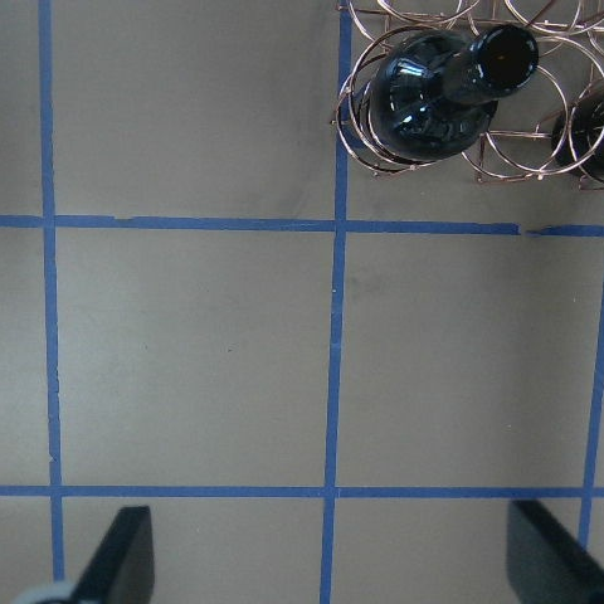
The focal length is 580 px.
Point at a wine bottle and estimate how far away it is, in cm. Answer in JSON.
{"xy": [437, 88], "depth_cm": 28.9}
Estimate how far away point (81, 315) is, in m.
0.497
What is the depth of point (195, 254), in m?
0.493
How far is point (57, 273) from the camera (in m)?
0.492
